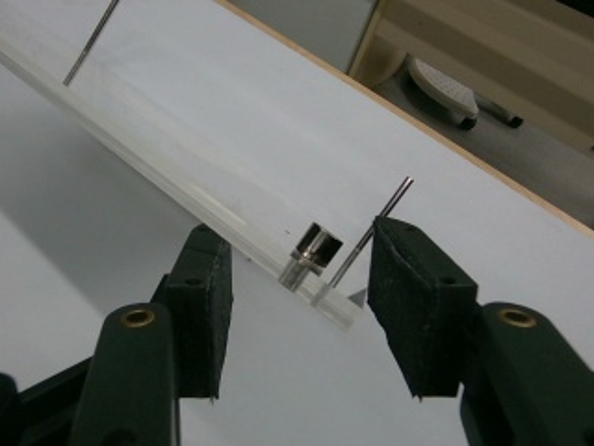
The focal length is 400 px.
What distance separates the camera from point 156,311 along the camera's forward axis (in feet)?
0.226

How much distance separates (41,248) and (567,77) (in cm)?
139.7

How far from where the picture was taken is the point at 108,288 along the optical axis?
0.752 feet

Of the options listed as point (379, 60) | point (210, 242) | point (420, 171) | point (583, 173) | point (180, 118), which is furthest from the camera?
point (583, 173)

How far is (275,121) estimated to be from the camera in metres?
0.393

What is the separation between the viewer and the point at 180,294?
0.071 m

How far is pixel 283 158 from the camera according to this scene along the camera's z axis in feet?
1.175

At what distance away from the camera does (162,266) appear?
0.819 feet

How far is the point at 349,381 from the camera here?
238 mm

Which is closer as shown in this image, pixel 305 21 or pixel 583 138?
pixel 583 138

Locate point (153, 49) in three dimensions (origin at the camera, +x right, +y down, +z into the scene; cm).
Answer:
(-15.3, -18.4, 41.6)

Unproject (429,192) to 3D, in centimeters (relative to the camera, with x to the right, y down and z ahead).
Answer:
(12.4, -2.9, 39.0)

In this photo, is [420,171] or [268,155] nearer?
[268,155]

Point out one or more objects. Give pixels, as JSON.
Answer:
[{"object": "small metal stud", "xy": [312, 251]}, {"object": "thin rod", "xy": [368, 235]}]

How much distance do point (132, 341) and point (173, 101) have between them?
0.344m

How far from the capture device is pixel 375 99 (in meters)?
0.524

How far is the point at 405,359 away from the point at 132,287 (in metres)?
0.193

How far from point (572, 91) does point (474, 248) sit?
1.130 m
